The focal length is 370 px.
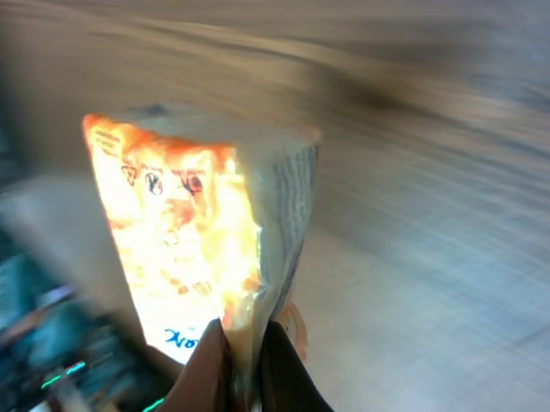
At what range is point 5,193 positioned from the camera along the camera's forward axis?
407 millimetres

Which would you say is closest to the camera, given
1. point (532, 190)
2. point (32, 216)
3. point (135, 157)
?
point (135, 157)

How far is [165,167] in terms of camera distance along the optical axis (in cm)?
8.6

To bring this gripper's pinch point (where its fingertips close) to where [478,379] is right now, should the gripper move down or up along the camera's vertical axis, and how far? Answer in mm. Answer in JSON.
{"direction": "down", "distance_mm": 34}

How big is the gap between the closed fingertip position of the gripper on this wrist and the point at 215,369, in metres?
0.027

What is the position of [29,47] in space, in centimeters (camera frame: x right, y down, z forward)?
(-20.3, -13.1, 29.4)

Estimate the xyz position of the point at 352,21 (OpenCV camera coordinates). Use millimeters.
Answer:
(25, -61, 124)

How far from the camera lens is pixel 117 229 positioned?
0.111m

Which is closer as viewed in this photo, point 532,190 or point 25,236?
point 532,190

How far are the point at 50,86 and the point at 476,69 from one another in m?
0.315

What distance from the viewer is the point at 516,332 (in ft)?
0.437

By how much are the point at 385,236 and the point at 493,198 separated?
4.2 cm

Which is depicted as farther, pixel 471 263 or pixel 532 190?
pixel 471 263

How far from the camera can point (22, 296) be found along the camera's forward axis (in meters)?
1.709

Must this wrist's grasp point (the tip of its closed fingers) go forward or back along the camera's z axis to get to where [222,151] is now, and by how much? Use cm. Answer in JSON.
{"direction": "back", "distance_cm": 1.9}

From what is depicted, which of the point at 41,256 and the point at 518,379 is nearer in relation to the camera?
the point at 518,379

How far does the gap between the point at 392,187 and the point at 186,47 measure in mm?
118

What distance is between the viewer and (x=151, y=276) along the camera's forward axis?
11.2 cm

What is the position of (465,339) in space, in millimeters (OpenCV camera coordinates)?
(74, 52, 147)

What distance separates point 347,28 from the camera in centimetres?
12.6

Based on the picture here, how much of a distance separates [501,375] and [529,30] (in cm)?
12.0

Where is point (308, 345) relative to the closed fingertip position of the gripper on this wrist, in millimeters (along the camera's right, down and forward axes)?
(24, 45, 120)

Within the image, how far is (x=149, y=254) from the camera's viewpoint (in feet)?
0.350

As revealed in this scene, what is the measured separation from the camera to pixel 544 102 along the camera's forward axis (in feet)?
0.333

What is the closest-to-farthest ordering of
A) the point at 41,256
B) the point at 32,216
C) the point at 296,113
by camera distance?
the point at 296,113 → the point at 32,216 → the point at 41,256

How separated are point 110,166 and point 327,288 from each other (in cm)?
12.3

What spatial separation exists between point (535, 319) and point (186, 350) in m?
0.116
